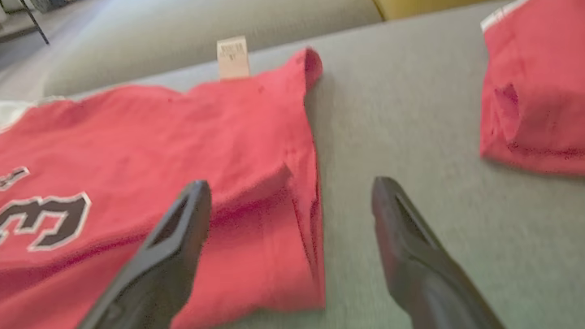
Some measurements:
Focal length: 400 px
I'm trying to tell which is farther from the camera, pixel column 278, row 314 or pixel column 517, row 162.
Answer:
pixel column 517, row 162
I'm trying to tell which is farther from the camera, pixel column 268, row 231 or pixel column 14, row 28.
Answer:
pixel column 14, row 28
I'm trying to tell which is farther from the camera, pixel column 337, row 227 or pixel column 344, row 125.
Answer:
pixel column 344, row 125
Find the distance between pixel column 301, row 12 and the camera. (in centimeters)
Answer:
58.2
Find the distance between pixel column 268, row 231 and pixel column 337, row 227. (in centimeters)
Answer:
3.3
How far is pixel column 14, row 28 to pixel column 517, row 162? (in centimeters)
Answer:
340.4
